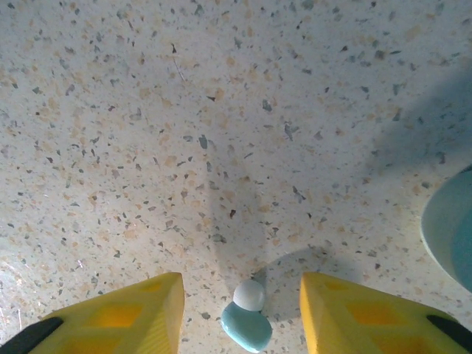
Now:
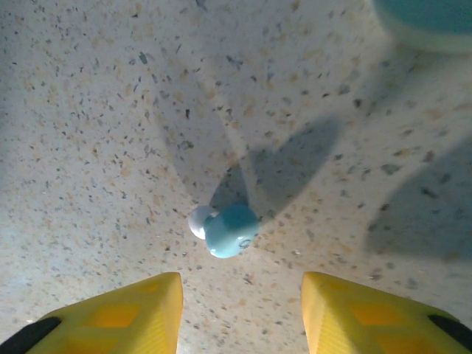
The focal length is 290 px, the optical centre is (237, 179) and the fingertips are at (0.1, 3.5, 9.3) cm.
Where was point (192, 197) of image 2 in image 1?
[205, 282]
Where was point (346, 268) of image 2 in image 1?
out of view
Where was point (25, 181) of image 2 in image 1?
out of view
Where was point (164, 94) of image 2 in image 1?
[214, 185]
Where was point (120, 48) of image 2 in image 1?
[178, 117]
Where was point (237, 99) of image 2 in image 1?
[287, 223]
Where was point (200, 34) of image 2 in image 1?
[276, 155]
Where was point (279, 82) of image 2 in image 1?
[328, 227]
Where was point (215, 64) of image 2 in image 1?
[280, 187]
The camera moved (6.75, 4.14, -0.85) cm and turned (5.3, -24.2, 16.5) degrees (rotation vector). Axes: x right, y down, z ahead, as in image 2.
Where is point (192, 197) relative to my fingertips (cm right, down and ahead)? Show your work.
Match in image 1: (205, 282)
Lens distortion: small
With the camera's turn undone = (205, 282) rotated by (-5.3, 24.2, -16.5) degrees = (370, 308)
Disparity in x = 370 - 192 = 178 px
Pixels from centre = 370 - 237 = 133 px
Depth = (focal length * move right - pixels from centre * move ahead) / disparity = (290 * 6.75 - 133 * (-0.85)) / 178 = (1957.5 - (-113.05)) / 178 = 2070.55 / 178 = 11.6 cm
Right of the camera = (x - centre x) * depth / focal length = (192 - 237) * 11.6 / 290 = -1.8 cm
Down from the camera = (y - centre y) * depth / focal length = (197 - 179) * 11.6 / 290 = 0.7 cm
From the fingertips = (right, down, depth) - fingertips = (-1.8, 0.7, 11.6) - (0.1, 3.5, 9.3) = (-1.9, -2.8, 2.3) cm
Between the fingers? no
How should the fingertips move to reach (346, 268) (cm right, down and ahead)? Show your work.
Match in image 1: out of view, so can't triangulate
Depth ≈ 9.4 cm
Right of the camera = (x - centre x) * depth / focal length = (346 - 237) * 9.4 / 290 = 3.5 cm
Down from the camera = (y - centre y) * depth / focal length = (268 - 179) * 9.4 / 290 = 2.9 cm
From the fingertips = (right, down, depth) - fingertips = (3.5, 2.9, 9.4) - (0.1, 3.5, 9.3) = (3.4, -0.6, 0.1) cm
Between the fingers? maybe
